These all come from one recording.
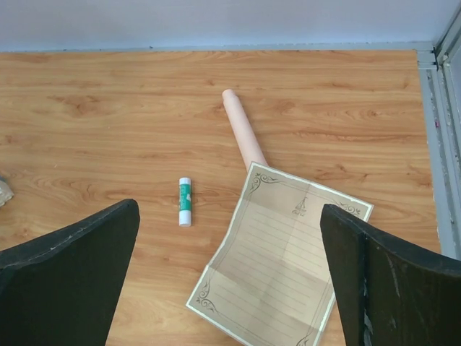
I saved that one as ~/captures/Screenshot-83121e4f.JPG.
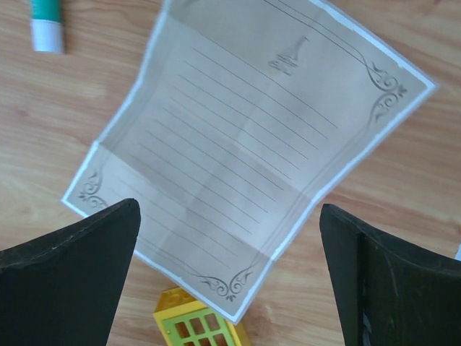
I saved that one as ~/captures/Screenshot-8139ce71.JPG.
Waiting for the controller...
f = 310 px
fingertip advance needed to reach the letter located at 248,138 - 0.108 meters
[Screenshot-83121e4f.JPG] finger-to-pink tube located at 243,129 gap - 0.400 meters
